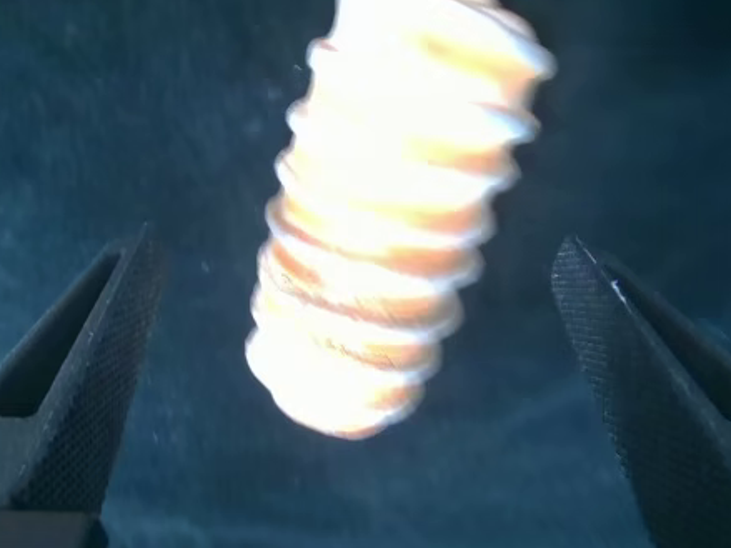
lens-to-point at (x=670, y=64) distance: 14.7 cm
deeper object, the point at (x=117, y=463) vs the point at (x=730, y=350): the point at (x=117, y=463)
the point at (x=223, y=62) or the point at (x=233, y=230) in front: the point at (x=223, y=62)
